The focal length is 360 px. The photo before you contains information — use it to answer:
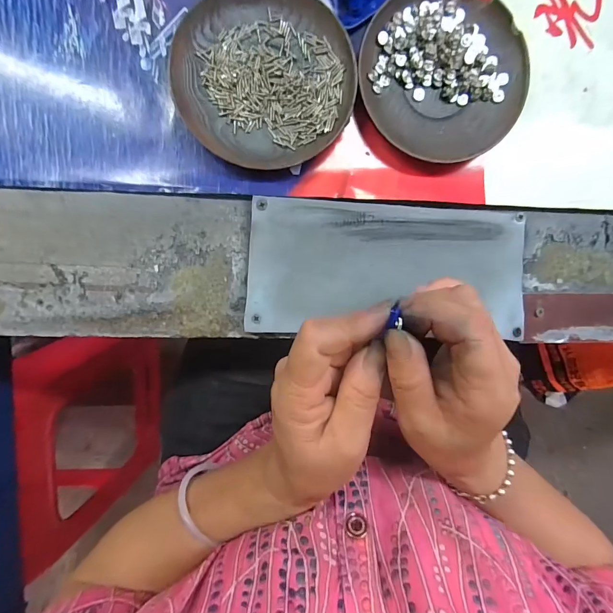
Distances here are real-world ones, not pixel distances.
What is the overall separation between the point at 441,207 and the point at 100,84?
0.811ft

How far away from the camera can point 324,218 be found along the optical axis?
0.247 m

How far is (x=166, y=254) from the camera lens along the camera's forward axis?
0.833 feet

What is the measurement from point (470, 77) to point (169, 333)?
274 millimetres

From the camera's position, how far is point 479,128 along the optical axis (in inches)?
9.59

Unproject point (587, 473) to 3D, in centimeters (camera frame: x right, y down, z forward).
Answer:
(81.2, 47.8, 104.8)

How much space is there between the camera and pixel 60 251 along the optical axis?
24.8 cm

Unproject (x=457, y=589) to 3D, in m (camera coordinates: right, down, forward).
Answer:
(0.082, 0.153, 0.202)

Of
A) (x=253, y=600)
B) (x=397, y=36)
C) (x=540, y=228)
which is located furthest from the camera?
(x=540, y=228)

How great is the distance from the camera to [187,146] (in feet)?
0.804

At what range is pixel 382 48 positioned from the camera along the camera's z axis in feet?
0.766

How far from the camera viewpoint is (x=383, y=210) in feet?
0.824

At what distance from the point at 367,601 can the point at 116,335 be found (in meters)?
0.225

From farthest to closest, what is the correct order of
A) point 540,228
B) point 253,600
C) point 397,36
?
point 540,228 → point 397,36 → point 253,600

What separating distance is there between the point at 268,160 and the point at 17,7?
0.616ft

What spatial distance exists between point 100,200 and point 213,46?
0.126 meters

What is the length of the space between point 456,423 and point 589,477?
1.217 meters

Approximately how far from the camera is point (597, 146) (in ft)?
0.851

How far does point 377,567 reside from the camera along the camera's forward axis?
0.729 feet

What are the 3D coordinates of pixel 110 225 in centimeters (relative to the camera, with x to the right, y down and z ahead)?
(-13.3, -5.6, 24.7)

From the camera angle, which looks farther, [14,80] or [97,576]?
[97,576]

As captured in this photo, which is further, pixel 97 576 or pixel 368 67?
pixel 97 576

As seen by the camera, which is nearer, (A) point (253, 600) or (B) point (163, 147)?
(A) point (253, 600)
